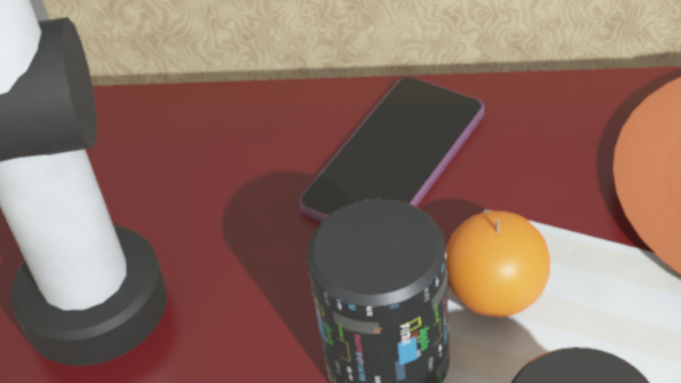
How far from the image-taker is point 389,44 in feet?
3.13

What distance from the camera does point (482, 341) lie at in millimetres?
669

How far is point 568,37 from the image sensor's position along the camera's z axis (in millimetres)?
939

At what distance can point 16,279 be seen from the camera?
0.69 metres

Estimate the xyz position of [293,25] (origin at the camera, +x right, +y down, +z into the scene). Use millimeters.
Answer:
(-40, -143, 946)

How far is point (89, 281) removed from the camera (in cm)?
65.8

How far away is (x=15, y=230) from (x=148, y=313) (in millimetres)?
100

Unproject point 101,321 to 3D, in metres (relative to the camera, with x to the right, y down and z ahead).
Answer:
(-0.142, 0.077, 0.664)

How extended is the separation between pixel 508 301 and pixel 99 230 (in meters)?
0.24

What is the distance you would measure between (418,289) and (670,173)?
0.846ft

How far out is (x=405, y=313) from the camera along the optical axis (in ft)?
1.88

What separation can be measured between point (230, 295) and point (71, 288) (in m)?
0.10

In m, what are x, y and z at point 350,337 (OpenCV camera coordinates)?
(0.006, 0.078, 0.590)

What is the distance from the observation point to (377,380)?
613mm

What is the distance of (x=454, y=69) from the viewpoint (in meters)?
0.97

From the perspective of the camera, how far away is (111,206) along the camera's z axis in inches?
30.57
